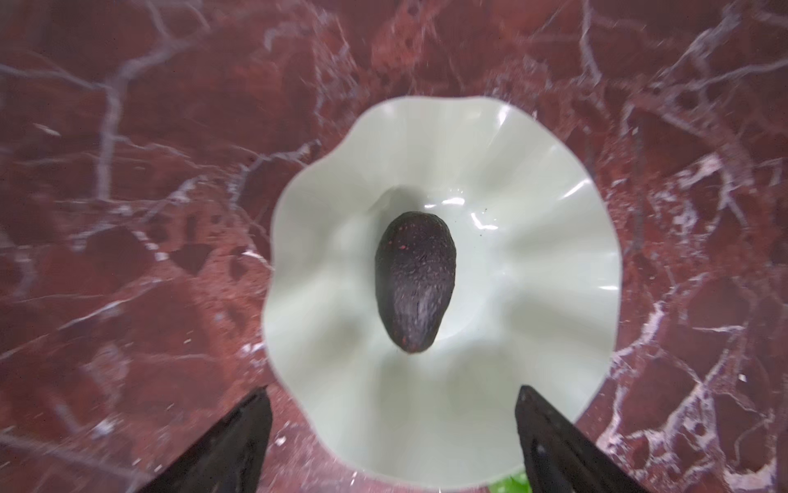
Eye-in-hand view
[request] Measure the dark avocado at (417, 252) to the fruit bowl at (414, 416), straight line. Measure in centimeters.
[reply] The direct distance between the dark avocado at (417, 252) and the fruit bowl at (414, 416) works out to 10.6 centimetres.
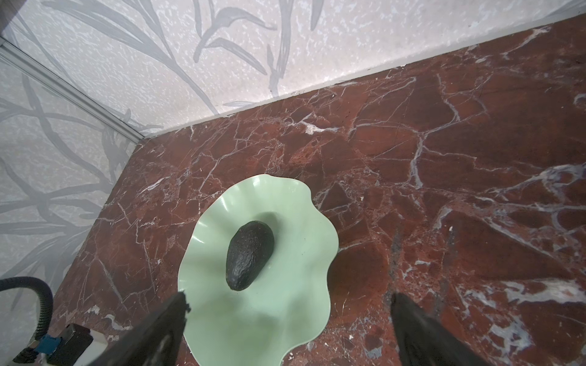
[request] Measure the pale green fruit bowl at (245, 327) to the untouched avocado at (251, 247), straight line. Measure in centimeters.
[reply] The direct distance between the pale green fruit bowl at (245, 327) and the untouched avocado at (251, 247) works out to 9.3 centimetres.
